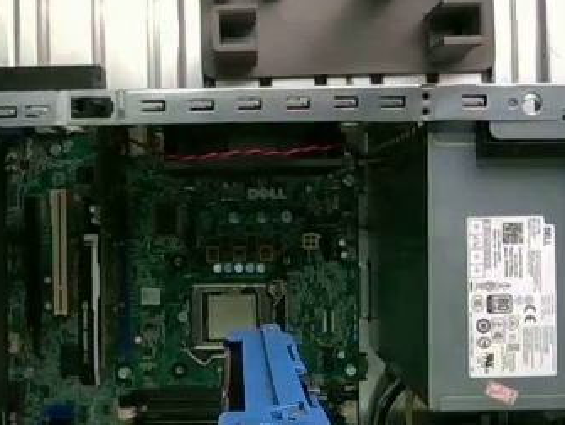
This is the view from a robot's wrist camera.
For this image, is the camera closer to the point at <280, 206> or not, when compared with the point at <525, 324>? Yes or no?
no

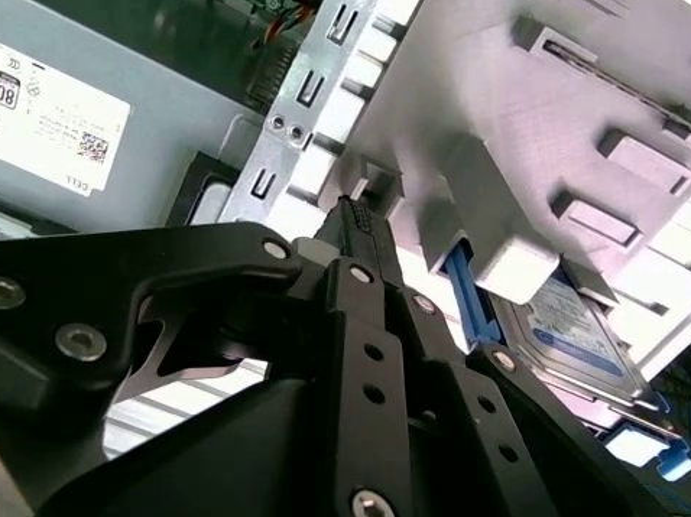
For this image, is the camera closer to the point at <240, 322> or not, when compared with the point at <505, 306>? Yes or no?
yes

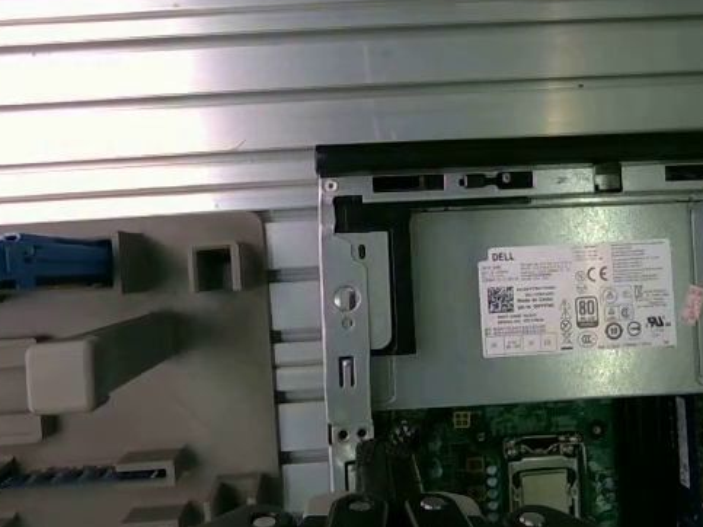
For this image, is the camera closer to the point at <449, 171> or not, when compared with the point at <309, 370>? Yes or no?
yes

